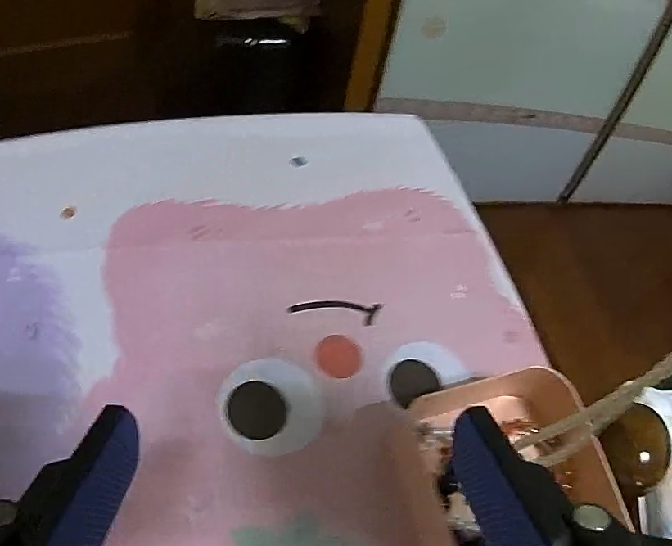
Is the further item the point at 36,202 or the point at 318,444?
the point at 36,202

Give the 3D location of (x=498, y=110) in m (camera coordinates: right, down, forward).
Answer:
(0.414, -0.406, 1.175)

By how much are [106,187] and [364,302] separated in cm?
24.4

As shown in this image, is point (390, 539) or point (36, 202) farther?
point (36, 202)

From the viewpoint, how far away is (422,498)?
10.79 inches

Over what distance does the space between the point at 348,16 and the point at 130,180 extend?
0.729m

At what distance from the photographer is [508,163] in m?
1.353

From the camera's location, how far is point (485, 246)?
0.448 m

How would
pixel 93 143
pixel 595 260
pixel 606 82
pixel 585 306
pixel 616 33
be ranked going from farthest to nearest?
pixel 595 260, pixel 585 306, pixel 606 82, pixel 616 33, pixel 93 143

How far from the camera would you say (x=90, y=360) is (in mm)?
312

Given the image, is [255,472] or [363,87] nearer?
[255,472]

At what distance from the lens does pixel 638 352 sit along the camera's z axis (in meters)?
1.296

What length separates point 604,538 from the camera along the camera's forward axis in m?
0.066

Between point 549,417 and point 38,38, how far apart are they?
1.700 metres

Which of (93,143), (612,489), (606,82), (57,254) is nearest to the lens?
(612,489)

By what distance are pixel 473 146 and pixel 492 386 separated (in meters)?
1.061

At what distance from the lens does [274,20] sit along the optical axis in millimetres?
1117

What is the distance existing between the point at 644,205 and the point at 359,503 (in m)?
1.939

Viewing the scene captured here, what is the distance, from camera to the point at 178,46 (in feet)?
4.782

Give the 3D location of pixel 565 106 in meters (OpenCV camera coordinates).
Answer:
(0.622, -0.445, 1.205)

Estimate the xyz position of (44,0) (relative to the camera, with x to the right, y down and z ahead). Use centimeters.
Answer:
(-87.2, -85.3, 119.4)

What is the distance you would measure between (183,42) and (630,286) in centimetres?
163.9

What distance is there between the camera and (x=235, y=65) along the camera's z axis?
114.9 centimetres
